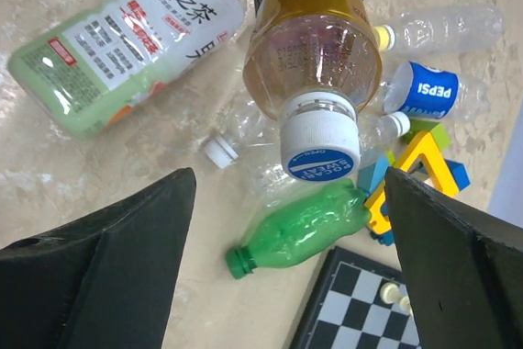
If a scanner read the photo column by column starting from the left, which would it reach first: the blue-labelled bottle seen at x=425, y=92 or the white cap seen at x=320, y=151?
the white cap
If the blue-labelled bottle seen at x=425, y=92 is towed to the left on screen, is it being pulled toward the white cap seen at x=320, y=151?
yes
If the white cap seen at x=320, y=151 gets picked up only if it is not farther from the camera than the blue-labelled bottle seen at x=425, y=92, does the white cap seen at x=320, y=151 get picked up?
yes
